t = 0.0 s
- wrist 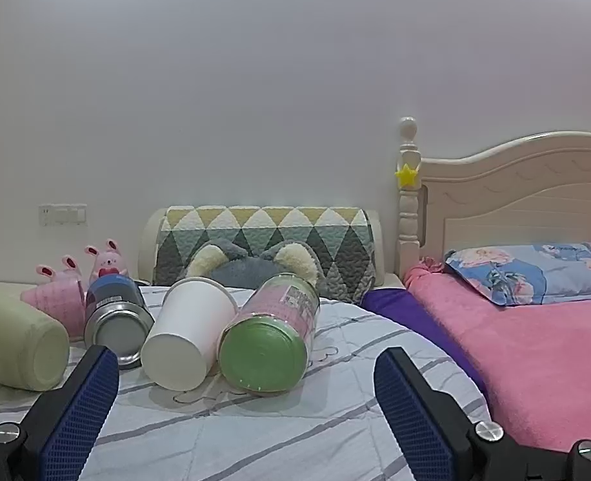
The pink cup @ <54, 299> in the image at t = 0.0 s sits 35.0cm from the camera.
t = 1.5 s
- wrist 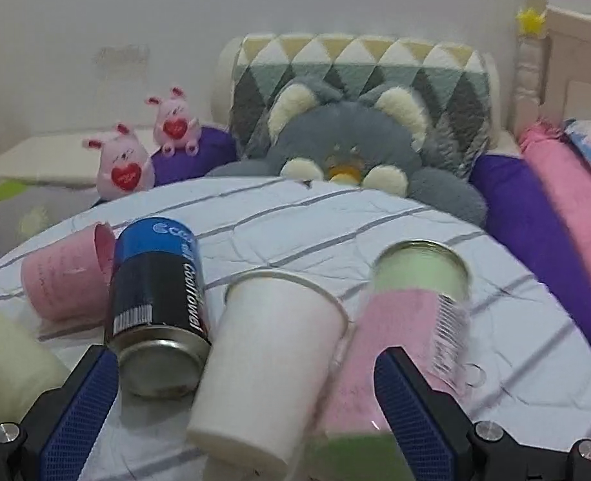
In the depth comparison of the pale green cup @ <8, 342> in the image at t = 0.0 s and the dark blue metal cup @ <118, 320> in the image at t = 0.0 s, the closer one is the pale green cup.
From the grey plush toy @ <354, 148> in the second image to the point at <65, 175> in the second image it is 89.6cm.
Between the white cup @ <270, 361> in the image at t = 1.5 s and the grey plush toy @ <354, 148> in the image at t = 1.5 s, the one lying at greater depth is the grey plush toy.
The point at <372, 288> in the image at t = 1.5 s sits 22.8cm from the camera.
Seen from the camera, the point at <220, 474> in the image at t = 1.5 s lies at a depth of 17.9cm.
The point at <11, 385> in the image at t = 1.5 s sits 14.9cm from the camera.
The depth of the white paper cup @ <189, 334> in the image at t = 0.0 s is 27.9cm.
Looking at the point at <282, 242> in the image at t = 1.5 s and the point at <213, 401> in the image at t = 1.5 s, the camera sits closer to the point at <213, 401> in the image at t = 1.5 s.
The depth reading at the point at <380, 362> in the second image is 11.5cm.
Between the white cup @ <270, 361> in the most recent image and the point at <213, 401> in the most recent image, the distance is 3.2cm.
